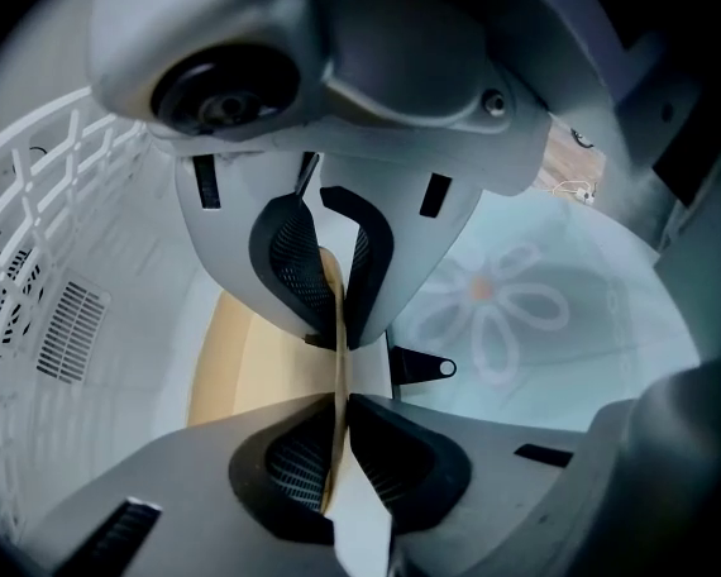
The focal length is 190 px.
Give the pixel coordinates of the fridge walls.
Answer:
(17,253)

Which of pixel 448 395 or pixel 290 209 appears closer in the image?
pixel 290 209

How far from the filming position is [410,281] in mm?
89

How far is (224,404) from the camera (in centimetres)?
11.8

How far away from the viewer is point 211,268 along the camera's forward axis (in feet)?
0.240

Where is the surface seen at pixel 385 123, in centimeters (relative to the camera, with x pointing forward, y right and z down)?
(4.3, 0.7, -4.4)

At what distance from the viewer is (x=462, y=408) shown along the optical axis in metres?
0.118

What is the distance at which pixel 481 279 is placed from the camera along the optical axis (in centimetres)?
15.9

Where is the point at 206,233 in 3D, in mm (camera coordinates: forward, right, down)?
(62, -61, -23)

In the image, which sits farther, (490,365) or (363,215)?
(490,365)

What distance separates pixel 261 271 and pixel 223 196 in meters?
0.034

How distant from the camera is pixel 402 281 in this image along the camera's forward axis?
89 millimetres

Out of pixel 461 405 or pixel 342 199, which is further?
pixel 461 405

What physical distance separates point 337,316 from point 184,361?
199 millimetres

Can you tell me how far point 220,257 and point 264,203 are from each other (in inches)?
1.29

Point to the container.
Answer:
[244, 367]

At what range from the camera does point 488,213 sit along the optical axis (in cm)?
18.3

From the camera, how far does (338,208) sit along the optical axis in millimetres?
68

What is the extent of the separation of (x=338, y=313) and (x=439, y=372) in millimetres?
90
